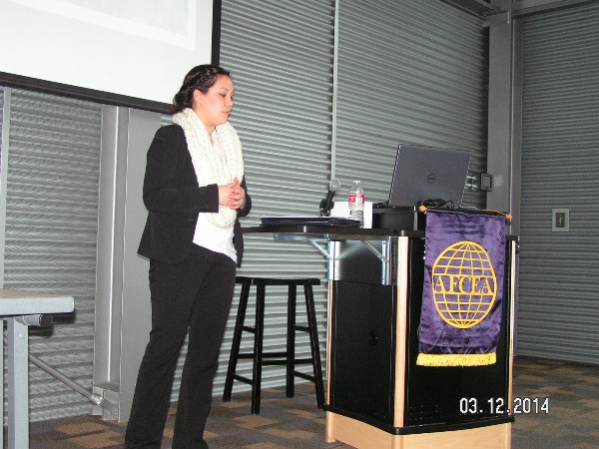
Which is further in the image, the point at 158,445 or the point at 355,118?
the point at 355,118

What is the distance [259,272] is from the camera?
14.1 ft

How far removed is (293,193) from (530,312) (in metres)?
2.69

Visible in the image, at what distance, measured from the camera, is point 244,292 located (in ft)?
12.4

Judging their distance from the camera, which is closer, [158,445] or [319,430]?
[158,445]

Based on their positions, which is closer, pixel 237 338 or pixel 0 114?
pixel 0 114

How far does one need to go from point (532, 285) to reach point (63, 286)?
412cm

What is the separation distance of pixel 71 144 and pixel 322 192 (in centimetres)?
182

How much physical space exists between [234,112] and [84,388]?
1796 mm

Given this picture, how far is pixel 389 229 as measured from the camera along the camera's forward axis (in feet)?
8.42

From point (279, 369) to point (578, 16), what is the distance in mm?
3968

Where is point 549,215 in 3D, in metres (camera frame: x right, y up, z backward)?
(2.14, 0.08, -5.96)

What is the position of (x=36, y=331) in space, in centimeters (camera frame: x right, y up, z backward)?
(-123, -50, -326)

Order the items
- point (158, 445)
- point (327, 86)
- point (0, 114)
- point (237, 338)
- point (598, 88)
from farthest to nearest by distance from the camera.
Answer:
1. point (598, 88)
2. point (327, 86)
3. point (237, 338)
4. point (0, 114)
5. point (158, 445)

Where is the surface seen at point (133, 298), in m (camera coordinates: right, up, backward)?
(-0.80, -0.36, -3.35)

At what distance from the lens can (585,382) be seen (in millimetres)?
4785

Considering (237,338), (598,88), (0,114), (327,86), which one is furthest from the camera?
(598,88)

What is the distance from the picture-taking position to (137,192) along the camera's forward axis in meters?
3.39

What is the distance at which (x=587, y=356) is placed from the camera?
565 cm

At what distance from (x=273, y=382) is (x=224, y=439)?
1302mm

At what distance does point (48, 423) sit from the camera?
3.24 meters

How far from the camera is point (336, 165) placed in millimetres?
4812

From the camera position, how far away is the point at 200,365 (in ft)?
8.07
